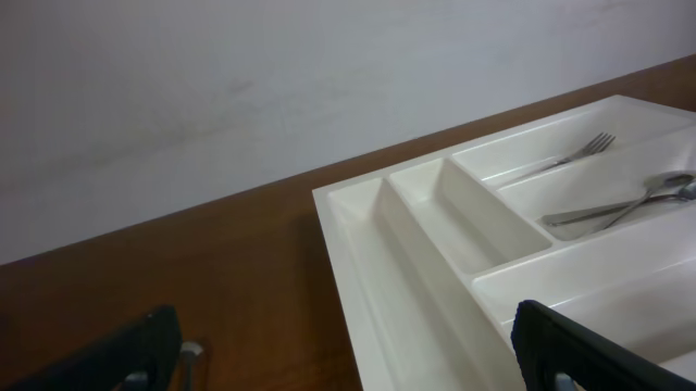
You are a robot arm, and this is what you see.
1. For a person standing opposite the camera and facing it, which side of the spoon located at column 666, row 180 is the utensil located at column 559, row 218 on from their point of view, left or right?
right
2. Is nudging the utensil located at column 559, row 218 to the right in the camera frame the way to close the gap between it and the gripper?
no
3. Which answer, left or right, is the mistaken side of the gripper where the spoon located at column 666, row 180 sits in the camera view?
left
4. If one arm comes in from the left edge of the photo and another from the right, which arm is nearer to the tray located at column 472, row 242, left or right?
right
